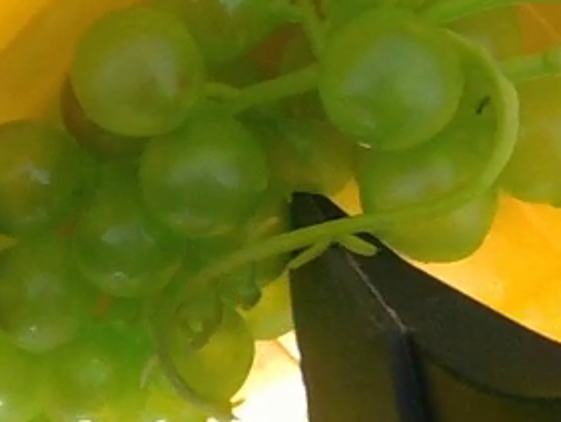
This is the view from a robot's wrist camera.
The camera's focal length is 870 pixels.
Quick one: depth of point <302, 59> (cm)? 13.4 cm.
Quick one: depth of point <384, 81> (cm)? Approximately 11.4 cm.
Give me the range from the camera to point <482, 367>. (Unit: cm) Looks like 7.8 cm.
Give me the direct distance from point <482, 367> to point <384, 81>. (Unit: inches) They're about 1.9 in apart.
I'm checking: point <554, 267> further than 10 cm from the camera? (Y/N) Y
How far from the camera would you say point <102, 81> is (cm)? 12.0 cm from the camera.
